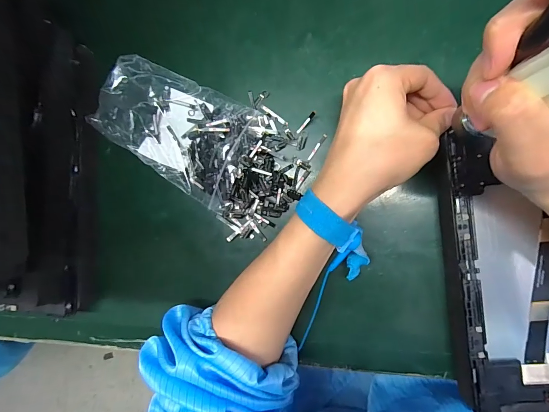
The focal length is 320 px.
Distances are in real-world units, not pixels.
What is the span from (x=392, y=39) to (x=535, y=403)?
1.051 ft

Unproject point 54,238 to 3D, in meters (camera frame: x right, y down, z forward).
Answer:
(-0.194, 0.029, 0.287)

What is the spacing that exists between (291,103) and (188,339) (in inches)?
8.43

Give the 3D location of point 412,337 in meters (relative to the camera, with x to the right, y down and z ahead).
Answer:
(0.126, 0.120, 0.290)

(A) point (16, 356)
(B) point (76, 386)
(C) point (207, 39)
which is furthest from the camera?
(B) point (76, 386)

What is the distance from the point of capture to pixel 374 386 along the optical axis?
33.0cm

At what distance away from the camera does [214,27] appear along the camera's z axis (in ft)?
0.990

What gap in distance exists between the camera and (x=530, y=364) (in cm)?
24.8

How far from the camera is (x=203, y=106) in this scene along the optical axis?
303 mm

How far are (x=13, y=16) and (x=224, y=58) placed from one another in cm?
15.4

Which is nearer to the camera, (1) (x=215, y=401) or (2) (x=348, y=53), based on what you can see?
(1) (x=215, y=401)

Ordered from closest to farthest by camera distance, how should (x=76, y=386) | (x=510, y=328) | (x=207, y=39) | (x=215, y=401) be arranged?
(x=215, y=401) < (x=510, y=328) < (x=207, y=39) < (x=76, y=386)

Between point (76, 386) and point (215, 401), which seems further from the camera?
point (76, 386)

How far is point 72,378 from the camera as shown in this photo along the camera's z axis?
1161 millimetres

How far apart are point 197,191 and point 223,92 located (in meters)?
0.093

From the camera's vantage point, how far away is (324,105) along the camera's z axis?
0.287 meters

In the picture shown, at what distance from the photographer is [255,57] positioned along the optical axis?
296 mm

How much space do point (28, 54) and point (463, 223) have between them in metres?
0.356

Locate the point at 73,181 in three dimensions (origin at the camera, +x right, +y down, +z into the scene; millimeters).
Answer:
(-183, -23, 297)

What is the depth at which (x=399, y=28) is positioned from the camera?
0.284 m

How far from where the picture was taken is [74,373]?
1.165 metres

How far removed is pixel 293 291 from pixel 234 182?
0.348 feet

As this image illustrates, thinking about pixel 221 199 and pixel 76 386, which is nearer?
pixel 221 199
